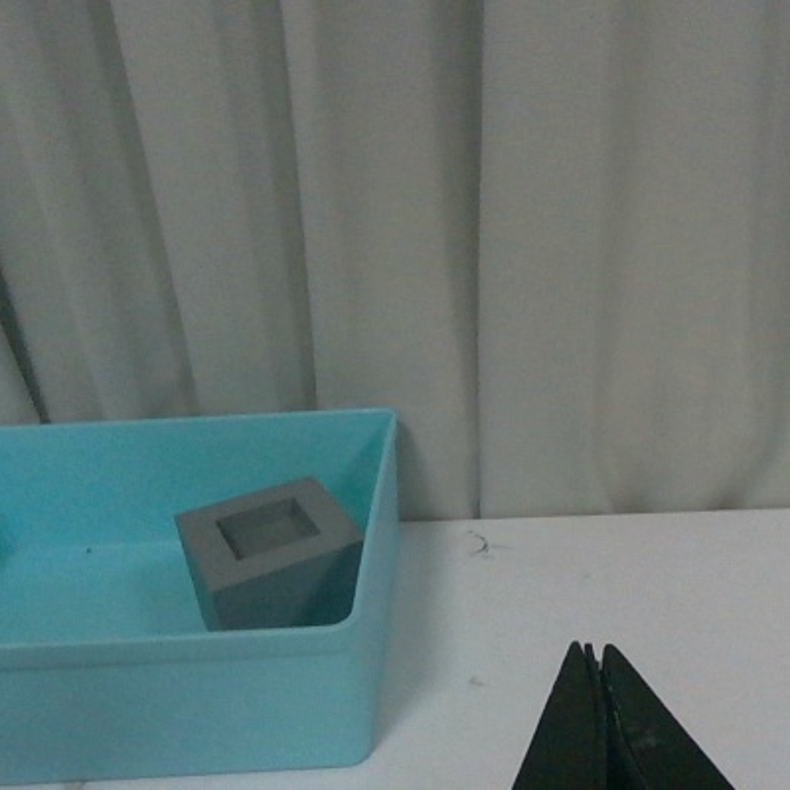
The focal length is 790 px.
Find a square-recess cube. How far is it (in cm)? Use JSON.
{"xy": [271, 553], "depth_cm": 44.1}
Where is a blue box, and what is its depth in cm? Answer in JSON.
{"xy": [38, 603], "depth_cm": 54.0}
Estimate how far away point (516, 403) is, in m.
0.561
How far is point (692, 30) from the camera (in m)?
0.444
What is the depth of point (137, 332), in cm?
52.9
